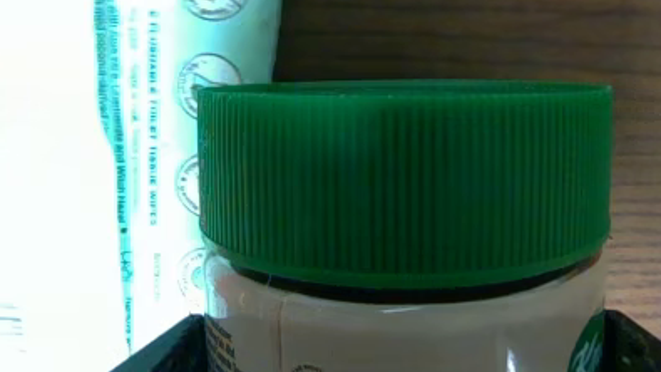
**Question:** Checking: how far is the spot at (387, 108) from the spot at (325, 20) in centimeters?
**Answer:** 6.5 centimeters

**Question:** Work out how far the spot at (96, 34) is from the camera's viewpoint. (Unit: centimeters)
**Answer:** 10.1 centimeters

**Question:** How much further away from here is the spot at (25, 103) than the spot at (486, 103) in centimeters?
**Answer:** 4.4 centimeters

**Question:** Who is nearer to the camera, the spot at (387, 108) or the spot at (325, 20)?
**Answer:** the spot at (387, 108)

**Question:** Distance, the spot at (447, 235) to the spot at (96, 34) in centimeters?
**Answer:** 7.5 centimeters

